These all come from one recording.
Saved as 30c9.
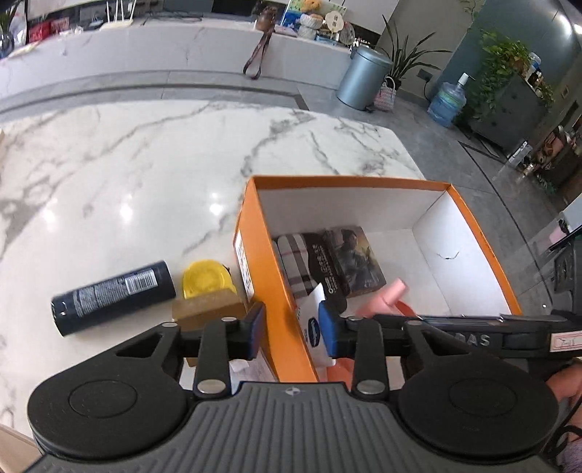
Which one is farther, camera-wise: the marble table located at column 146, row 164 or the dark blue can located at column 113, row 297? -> The marble table.
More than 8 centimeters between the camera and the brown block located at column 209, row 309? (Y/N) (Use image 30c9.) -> Y.
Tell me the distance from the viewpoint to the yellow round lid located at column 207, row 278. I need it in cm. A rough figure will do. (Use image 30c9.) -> 26 centimeters.
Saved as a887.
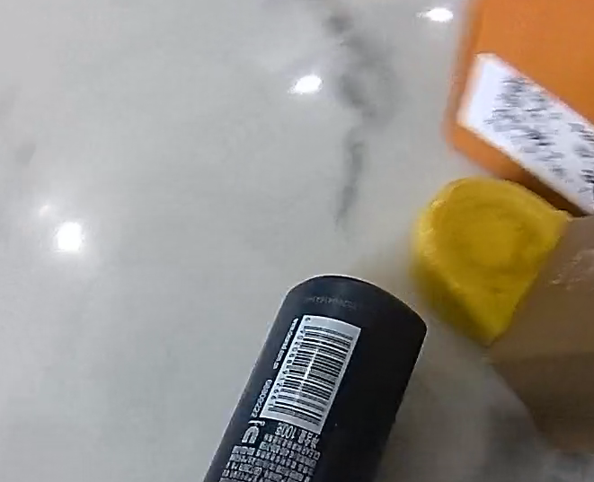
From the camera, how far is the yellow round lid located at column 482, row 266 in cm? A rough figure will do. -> 20 centimeters.
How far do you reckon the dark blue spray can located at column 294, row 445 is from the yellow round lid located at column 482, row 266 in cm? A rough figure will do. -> 9 centimeters.
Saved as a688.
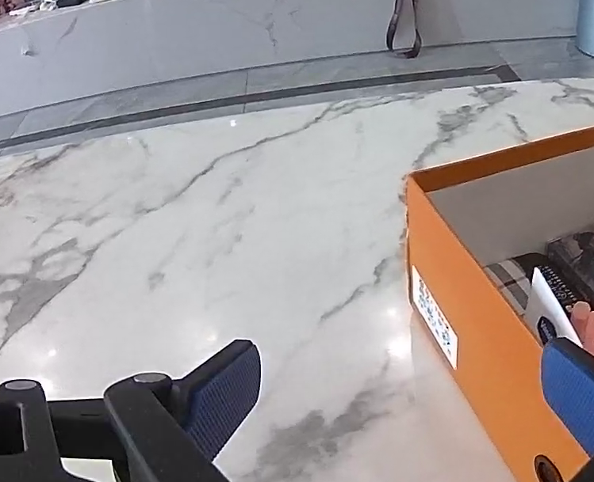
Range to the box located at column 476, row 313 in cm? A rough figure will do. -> 30 centimeters.
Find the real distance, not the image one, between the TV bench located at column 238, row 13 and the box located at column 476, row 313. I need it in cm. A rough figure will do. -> 164 centimeters.
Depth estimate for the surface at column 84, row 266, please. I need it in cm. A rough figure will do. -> 52 centimeters.
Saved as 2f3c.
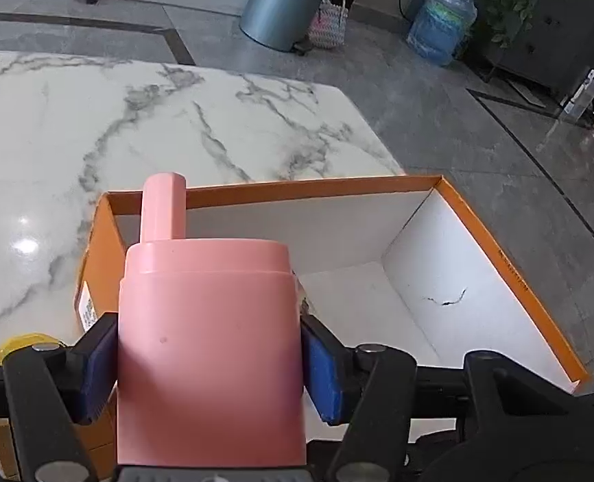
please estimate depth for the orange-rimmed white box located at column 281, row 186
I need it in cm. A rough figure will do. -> 32 centimeters.
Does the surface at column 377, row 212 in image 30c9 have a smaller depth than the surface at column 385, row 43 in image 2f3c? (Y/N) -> Y.
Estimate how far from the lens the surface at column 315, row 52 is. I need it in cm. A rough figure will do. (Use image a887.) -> 29 centimeters.
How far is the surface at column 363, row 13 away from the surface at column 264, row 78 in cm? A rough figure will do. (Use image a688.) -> 37 centimeters.
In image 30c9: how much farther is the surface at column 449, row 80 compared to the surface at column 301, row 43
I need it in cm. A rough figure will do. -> 55 centimeters.
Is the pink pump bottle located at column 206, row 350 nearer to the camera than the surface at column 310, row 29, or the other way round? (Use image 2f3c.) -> The pink pump bottle located at column 206, row 350.
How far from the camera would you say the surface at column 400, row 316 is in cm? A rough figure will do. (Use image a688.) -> 42 centimeters.
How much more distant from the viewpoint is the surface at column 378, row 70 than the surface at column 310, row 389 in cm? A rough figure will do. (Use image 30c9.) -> 128 centimeters.
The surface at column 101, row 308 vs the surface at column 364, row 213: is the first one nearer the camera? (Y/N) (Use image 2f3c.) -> Y.
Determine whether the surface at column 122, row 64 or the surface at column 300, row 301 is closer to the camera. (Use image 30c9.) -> The surface at column 300, row 301.
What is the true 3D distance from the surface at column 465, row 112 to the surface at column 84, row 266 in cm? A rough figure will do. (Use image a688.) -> 44 centimeters.
